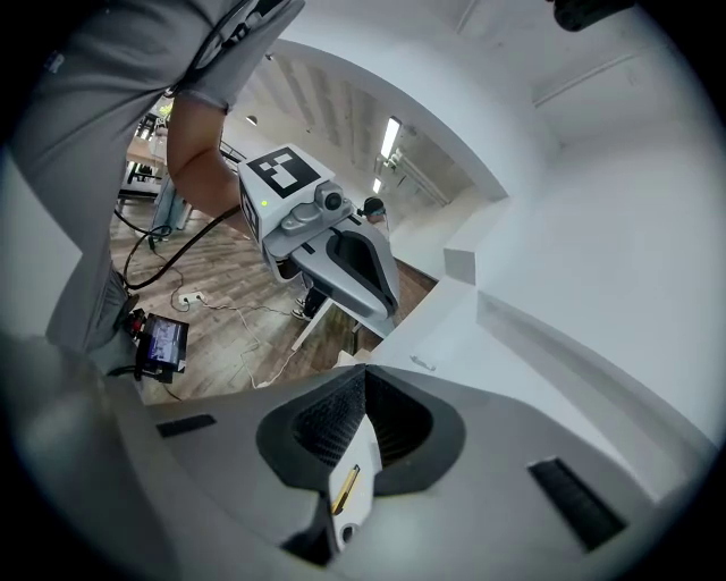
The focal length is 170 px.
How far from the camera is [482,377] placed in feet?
2.214

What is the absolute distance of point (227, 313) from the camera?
4.072 feet

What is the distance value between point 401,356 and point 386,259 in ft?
3.290

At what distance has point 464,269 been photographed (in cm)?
97.0

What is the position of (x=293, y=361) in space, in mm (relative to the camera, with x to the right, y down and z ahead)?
(-630, 655, 1391)

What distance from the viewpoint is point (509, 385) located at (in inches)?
21.13

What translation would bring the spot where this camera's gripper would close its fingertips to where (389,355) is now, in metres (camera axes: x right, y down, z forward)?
(0.180, 0.417, 1.021)

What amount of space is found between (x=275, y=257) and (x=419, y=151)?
128.61 inches

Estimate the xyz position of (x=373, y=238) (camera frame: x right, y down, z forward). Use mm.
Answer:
(9, -46, 160)

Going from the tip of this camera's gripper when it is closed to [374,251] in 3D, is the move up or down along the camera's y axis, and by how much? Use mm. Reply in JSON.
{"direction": "up", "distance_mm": 86}

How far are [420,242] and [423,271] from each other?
0.941 m

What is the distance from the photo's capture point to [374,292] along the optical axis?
13.6cm

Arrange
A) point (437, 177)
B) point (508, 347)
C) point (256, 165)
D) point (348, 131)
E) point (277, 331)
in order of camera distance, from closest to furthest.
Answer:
point (256, 165) < point (508, 347) < point (277, 331) < point (437, 177) < point (348, 131)

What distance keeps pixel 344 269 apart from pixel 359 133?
5111mm

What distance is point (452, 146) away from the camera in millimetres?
837

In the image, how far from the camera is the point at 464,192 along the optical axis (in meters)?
2.267

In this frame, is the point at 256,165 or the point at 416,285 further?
the point at 416,285

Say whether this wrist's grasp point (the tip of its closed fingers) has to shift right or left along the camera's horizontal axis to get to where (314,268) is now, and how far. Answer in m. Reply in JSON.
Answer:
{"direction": "left", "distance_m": 0.033}

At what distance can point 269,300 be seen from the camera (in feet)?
5.952

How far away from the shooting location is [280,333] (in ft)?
5.102

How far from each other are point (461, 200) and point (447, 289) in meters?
1.893

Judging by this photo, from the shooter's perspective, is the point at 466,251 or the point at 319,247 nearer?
the point at 319,247

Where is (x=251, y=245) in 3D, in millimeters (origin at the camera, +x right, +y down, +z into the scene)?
(-1816, -672, 2430)

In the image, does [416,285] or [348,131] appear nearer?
[416,285]

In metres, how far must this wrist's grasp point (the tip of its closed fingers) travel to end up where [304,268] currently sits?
0.086

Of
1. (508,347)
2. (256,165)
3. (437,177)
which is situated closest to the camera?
(256,165)

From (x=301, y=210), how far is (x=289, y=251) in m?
0.038
